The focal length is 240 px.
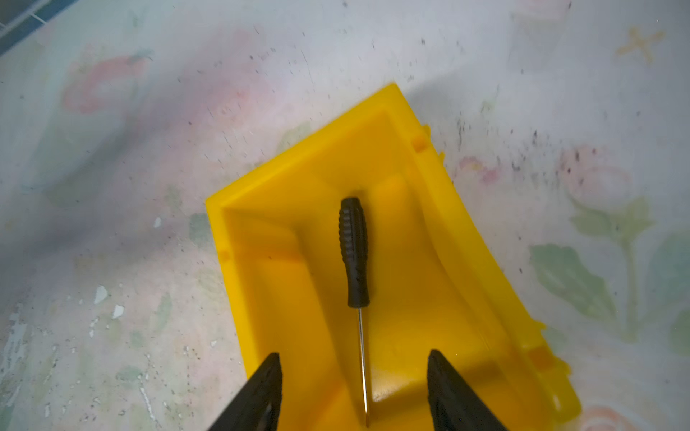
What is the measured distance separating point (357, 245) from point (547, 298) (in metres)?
0.118

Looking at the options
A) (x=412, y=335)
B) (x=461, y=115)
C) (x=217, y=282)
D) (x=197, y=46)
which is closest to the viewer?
(x=412, y=335)

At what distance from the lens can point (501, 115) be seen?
6.75 inches

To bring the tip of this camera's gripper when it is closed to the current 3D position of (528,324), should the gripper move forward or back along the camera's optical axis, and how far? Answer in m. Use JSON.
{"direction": "back", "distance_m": 0.017}

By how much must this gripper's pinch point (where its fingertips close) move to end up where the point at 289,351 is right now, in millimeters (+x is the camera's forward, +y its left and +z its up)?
(34, 31, -14)

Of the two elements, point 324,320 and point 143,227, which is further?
point 143,227

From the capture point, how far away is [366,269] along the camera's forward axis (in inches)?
6.87

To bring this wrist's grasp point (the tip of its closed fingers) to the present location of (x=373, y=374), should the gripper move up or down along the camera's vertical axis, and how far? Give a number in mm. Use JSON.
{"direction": "down", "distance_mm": 45}

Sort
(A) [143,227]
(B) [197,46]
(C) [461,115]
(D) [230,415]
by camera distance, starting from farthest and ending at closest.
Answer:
(B) [197,46] > (A) [143,227] > (C) [461,115] > (D) [230,415]

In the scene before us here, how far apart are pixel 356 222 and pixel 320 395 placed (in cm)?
9.6

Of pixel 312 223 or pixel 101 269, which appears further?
pixel 101 269

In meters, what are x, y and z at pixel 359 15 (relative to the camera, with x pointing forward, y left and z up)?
(0.224, -0.010, 0.179)

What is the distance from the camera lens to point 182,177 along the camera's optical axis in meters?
0.257

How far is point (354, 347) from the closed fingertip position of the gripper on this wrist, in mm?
80

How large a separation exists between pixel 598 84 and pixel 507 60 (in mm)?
57

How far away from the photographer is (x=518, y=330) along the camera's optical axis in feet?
0.254

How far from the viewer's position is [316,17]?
23.9cm

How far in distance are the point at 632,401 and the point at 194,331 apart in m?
0.305

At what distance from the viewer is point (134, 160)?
0.286 m

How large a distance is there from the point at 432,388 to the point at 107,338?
330mm

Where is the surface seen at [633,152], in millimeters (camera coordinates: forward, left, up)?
(146, -171, 40)

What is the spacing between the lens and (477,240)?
0.086 m

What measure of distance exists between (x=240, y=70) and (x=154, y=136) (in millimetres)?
129

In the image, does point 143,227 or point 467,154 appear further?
point 143,227

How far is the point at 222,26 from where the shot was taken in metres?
0.279

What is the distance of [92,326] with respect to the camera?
26.1cm

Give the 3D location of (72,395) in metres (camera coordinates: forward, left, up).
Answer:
(0.254, 0.291, -0.169)
